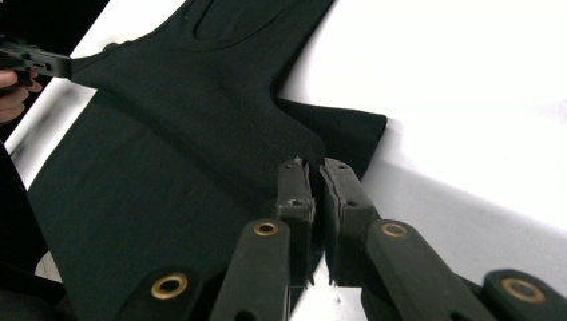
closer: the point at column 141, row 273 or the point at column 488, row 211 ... the point at column 488, row 211
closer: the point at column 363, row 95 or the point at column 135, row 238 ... the point at column 363, row 95
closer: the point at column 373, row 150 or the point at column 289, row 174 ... the point at column 289, row 174
